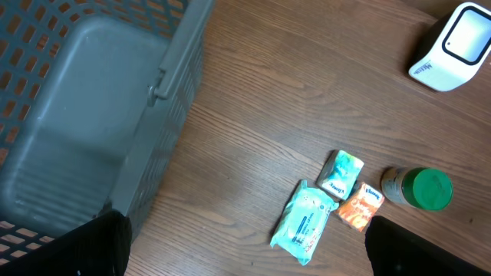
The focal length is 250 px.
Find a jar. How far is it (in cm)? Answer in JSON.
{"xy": [416, 187], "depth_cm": 38.2}
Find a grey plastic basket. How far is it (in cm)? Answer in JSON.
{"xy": [101, 57], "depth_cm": 42.5}
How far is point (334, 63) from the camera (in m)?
0.479
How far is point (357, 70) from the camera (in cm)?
48.1
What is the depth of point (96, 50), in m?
0.425
